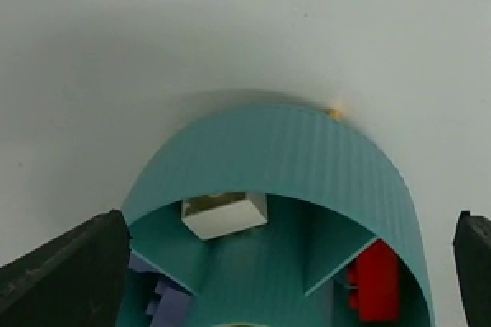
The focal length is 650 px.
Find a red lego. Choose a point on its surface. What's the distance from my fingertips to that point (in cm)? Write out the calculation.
Where the fingertips would meet: at (288, 227), depth ≈ 14.9 cm
Red lego: at (374, 268), depth ≈ 29.5 cm
Ahead = object depth − fingertip depth = 29.5 − 14.9 = 14.6 cm
Right of the fingertips ≈ 3.3 cm
Down from the fingertips ≈ 3.7 cm
Distance = √(ahead² + right² + down²) = √(14.6² + 3.3² + 3.7²) = 15.4 cm
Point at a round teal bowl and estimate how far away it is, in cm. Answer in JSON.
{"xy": [338, 199], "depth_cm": 24.1}
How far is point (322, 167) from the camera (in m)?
0.255
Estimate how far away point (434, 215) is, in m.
0.350
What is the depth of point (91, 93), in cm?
32.3
